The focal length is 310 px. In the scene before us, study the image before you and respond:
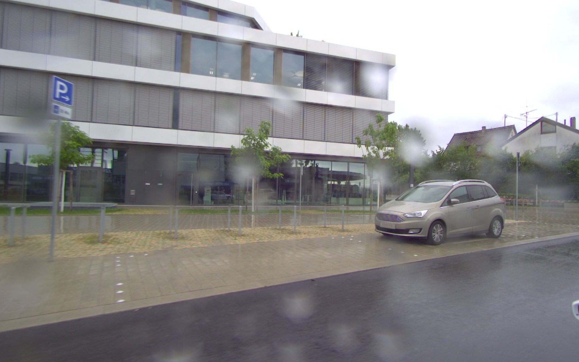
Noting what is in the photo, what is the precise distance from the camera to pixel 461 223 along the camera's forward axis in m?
8.35

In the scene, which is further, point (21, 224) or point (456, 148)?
point (456, 148)

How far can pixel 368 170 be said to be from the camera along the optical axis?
20.0 m

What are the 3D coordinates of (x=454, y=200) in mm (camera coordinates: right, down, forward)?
(4366, 505, 8053)

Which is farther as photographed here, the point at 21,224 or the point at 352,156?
the point at 352,156

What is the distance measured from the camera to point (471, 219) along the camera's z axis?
28.4 ft

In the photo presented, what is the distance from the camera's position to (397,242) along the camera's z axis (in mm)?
7676

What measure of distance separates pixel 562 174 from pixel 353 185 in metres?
41.1

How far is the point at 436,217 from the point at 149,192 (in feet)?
70.0

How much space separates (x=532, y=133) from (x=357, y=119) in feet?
81.9

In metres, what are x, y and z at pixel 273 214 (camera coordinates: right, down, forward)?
(-0.75, 1.45, 13.84)

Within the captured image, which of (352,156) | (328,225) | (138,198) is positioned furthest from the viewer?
(352,156)

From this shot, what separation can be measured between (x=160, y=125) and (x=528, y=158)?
3477 centimetres

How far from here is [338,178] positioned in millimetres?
64828

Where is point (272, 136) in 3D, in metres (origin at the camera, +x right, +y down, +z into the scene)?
(-1.39, -3.53, 25.02)

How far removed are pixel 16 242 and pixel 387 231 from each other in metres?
9.21

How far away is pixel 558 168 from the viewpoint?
1218 inches

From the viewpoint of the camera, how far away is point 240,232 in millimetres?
8671

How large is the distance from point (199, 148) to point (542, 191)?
35062mm

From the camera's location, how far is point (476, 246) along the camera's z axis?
7.27 m

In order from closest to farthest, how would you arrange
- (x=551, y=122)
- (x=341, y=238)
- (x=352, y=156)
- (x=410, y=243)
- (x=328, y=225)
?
(x=410, y=243) < (x=341, y=238) < (x=328, y=225) < (x=352, y=156) < (x=551, y=122)

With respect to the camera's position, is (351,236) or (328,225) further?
(328,225)

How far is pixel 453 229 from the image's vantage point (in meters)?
8.23
